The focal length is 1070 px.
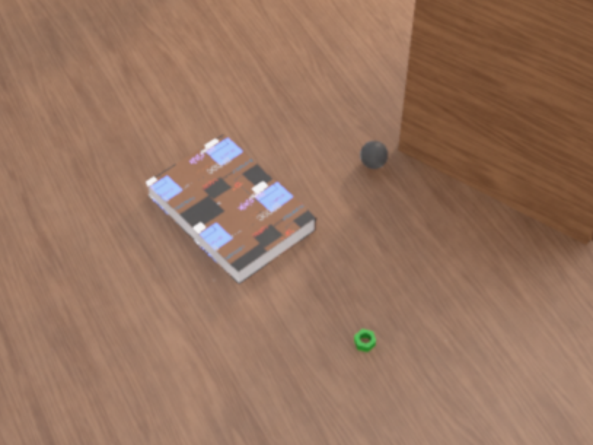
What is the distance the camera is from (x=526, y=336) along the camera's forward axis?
4.653 feet

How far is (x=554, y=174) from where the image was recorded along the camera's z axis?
1445 millimetres

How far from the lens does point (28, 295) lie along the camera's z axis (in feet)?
4.788

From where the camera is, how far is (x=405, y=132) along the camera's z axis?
5.157 feet

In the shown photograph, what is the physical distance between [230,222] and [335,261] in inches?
6.16

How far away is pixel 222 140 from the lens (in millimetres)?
1587

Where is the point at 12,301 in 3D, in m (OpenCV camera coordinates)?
(-0.380, 0.105, 1.454)

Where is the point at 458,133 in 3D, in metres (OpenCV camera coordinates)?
(0.230, -0.126, 1.505)

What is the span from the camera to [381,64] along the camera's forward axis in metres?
1.727

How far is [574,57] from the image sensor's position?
4.207ft

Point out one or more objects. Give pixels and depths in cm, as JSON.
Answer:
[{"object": "book", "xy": [232, 207], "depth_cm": 151.1}, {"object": "ball", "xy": [373, 155], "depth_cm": 156.1}]

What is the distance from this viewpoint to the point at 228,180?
1.541 meters
